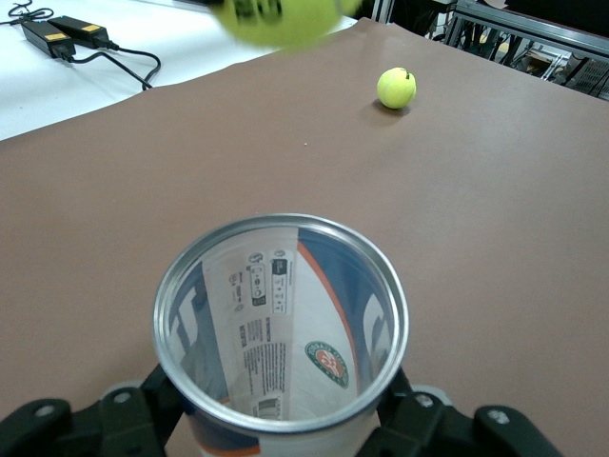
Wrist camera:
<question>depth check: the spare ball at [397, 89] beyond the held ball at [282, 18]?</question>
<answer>Yes</answer>
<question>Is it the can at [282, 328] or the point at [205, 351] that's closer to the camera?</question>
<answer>point at [205, 351]</answer>
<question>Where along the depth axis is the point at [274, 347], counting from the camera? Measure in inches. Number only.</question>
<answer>6.9</answer>
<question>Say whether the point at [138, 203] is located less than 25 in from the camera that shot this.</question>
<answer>Yes</answer>
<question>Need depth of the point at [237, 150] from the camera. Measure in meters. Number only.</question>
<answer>0.508</answer>
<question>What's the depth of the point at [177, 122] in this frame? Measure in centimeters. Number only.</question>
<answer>54.1</answer>
